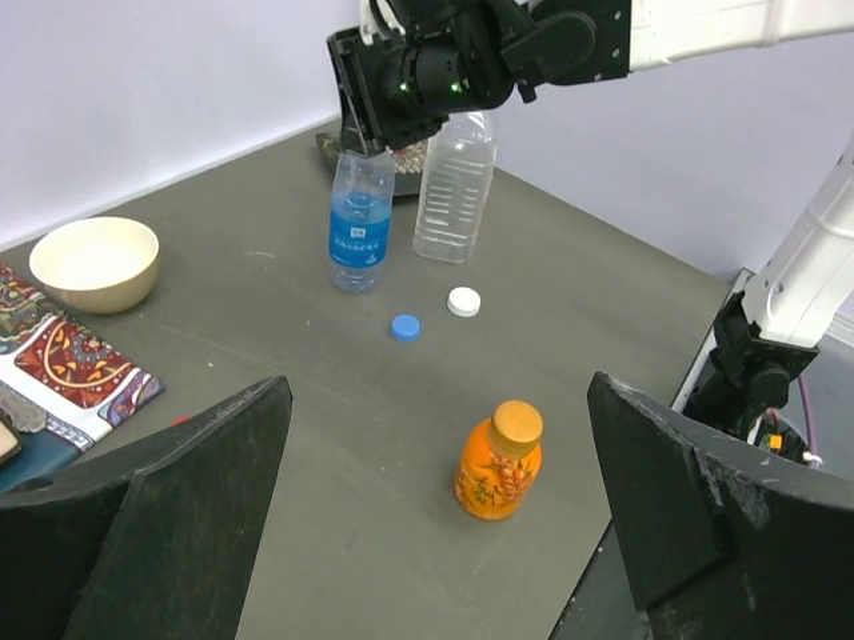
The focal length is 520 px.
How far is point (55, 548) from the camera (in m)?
0.061
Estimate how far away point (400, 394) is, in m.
0.544
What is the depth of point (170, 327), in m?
0.557
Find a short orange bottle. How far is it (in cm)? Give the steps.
Location: (499, 466)
Endpoints: (467, 443), (535, 477)
Size in pixels = sqrt((535 - 467)**2 + (477 - 443)**2) = 76 px
True size ~ 6.0 cm
Depth = focal length * true size / size in pixels = 520 * 6.0 / 76 = 41.1 cm
